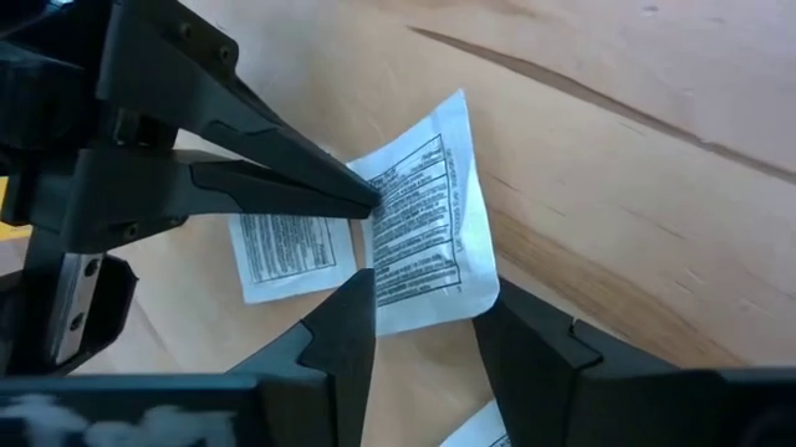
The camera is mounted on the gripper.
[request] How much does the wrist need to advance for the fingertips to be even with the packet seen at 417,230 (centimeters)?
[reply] about 1.1 cm
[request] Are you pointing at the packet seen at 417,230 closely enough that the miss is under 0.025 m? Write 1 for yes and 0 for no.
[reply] 1
